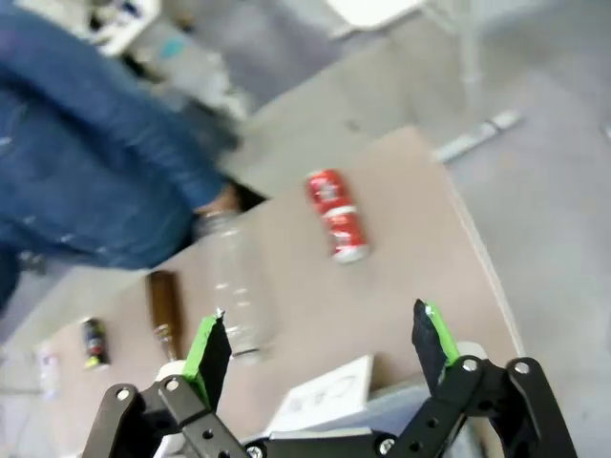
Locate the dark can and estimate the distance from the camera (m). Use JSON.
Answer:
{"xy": [92, 342], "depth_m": 0.646}

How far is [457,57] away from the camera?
4.562 feet

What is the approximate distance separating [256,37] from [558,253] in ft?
6.12

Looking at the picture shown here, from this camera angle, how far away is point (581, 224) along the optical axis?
100.8 centimetres

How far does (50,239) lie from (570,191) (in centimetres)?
159.3

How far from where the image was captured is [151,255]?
713mm

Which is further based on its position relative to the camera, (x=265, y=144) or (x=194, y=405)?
(x=265, y=144)

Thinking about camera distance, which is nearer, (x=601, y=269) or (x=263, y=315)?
(x=263, y=315)

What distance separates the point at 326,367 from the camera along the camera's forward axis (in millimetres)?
459

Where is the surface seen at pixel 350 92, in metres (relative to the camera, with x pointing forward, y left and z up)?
(1.600, -0.224, 0.707)

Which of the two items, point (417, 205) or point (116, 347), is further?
point (116, 347)

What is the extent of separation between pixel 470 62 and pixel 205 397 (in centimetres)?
109.4

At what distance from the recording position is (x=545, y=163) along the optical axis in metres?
1.12

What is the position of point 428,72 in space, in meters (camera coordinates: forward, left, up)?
(1.440, -0.575, 0.765)

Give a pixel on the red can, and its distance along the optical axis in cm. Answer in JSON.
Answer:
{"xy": [336, 215], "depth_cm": 46.0}

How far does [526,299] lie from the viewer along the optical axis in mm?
1056

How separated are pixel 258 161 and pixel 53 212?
131.4 centimetres

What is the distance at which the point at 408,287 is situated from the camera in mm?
438

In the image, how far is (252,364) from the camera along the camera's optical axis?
50.8 centimetres
